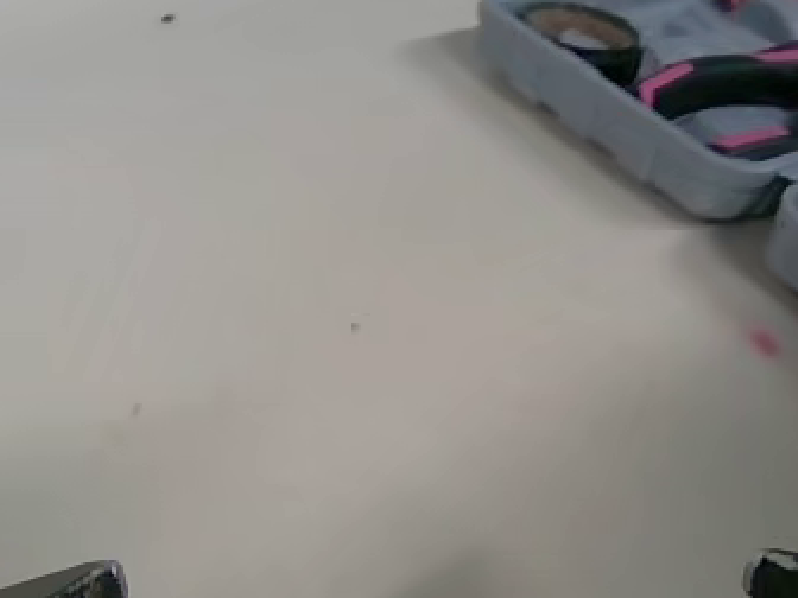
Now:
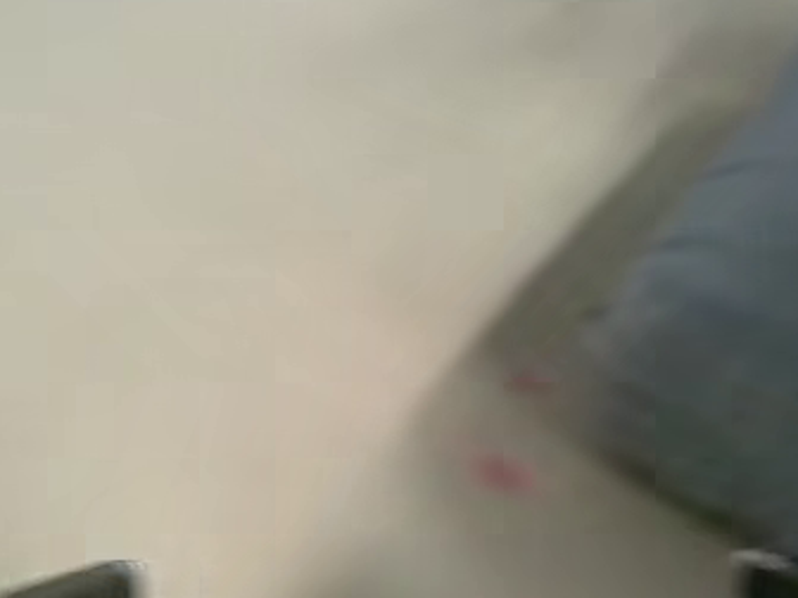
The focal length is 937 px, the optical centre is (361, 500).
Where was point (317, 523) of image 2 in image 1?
[611, 327]
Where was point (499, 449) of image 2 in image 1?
[772, 322]
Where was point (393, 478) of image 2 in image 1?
[678, 317]
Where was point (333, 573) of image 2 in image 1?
[616, 359]
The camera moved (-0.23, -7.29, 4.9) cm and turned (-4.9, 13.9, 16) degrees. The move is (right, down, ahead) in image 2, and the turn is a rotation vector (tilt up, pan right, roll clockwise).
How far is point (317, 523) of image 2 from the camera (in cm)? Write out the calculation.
Same point in image 1: (611, 327)
Lens distortion: small
Without the rotation = (611, 327) rotated by (4.9, -13.9, -16) degrees = (316, 218)
Shift in y = 218 - 523 = -305 px
Pixels from centre = 218 - 500 = -282 px
Depth = (focal length · move down - pixels from centre · move ahead) / shift = (937 · (-7.29) - (-282) · 4.9) / (-305) = (-6830.73 - (-1381.8)) / (-305) = -5448.93 / (-305) = 17.9 cm
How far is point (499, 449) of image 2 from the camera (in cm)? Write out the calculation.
Same point in image 1: (772, 322)
Lens distortion: small
Without the rotation = (772, 322) rotated by (4.9, -13.9, -16) degrees = (460, 180)
Shift in y = 180 - 449 = -269 px
Pixels from centre = 180 - 500 = -320 px
Depth = (focal length · move down - pixels from centre · move ahead) / shift = (937 · (-7.29) - (-320) · 4.9) / (-269) = (-6830.73 - (-1568)) / (-269) = -5262.73 / (-269) = 19.6 cm
